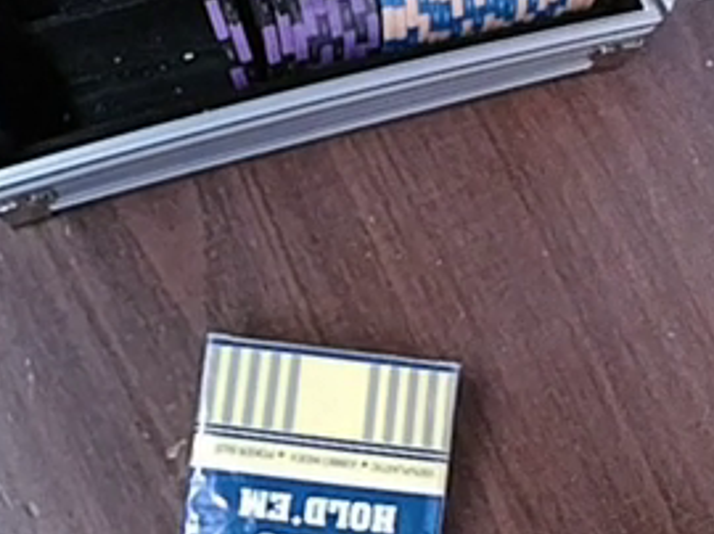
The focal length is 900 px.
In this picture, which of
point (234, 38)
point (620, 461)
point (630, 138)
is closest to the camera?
point (234, 38)

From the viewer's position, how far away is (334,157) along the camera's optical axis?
266mm

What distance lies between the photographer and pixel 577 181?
27.3 centimetres

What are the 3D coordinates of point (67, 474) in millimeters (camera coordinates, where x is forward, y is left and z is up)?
(233, 79, -57)

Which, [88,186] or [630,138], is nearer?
[88,186]

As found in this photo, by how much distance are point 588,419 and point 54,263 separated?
161 mm

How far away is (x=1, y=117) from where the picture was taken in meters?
0.23

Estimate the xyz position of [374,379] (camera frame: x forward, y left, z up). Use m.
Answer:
(0.229, -0.005, -0.029)

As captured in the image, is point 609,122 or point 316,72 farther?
point 609,122

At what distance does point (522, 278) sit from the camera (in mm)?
262

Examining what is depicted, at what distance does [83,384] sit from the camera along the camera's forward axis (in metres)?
0.24

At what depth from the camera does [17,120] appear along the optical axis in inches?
9.12

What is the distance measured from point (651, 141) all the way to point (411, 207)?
3.33 inches

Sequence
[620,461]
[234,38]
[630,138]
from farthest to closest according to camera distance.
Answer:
[630,138]
[620,461]
[234,38]

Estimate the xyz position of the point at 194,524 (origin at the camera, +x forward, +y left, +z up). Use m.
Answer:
(0.214, 0.039, -0.064)

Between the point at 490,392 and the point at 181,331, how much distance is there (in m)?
0.09

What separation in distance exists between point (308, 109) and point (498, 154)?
0.07 meters

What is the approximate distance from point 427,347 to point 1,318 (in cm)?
12.2

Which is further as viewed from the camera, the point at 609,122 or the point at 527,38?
the point at 609,122

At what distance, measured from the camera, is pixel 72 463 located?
9.22 inches

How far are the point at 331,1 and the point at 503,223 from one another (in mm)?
83

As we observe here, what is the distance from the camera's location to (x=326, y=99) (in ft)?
0.78

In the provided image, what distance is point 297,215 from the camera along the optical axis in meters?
0.26
